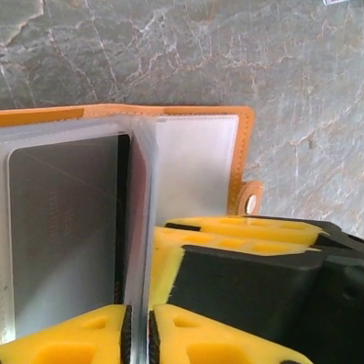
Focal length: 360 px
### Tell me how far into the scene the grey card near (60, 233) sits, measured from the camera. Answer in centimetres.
11.2

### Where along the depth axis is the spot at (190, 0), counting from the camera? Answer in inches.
5.8

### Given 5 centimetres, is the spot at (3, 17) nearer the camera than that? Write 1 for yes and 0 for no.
0

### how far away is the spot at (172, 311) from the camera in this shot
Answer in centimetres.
8.4

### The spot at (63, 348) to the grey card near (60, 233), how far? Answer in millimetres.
50

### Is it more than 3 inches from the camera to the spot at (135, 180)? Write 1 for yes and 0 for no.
1

